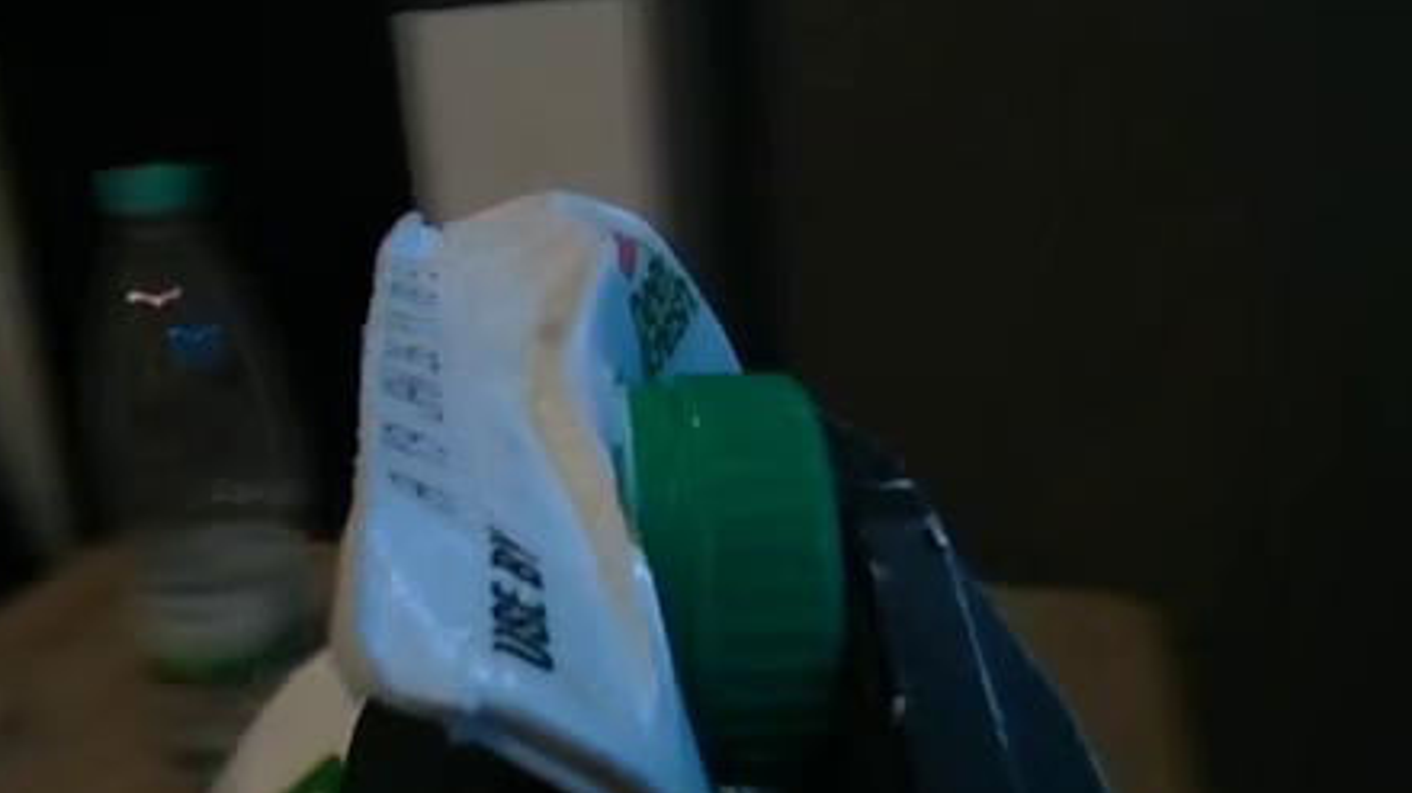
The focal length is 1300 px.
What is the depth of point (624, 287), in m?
0.094
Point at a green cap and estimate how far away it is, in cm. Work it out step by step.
Position in the image: (730, 560)
Edges: (725, 378), (762, 781)
Span in pixels = sqrt((762 - 725)^2 + (781 - 378)^2) = 405 px
True span: about 2.4 cm
Depth = focal length * true span / span in pixels = 1300 * 2.4 / 405 = 7.7 cm
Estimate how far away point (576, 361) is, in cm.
8.4
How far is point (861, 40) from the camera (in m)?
0.843
